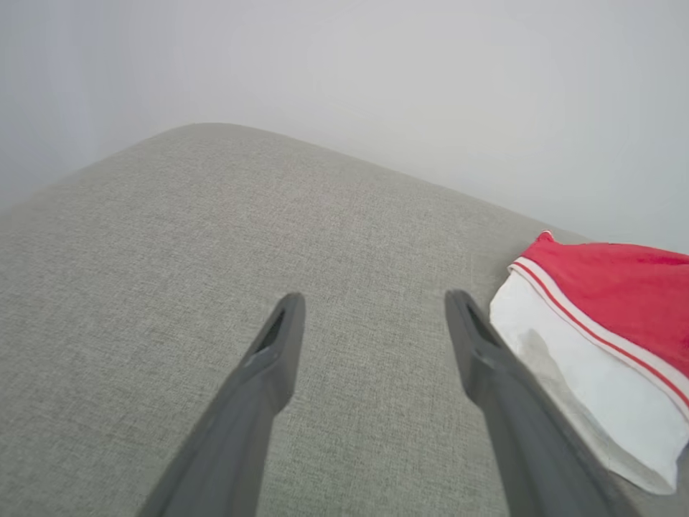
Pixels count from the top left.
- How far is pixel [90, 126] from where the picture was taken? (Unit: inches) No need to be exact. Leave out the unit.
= 28
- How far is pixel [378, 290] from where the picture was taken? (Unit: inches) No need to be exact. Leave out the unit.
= 10
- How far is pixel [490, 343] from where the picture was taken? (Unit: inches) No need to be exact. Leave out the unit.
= 3
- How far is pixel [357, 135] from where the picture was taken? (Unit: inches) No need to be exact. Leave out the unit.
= 23
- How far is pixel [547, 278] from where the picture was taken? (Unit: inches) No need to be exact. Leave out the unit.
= 11
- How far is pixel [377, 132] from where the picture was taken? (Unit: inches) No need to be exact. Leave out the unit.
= 23
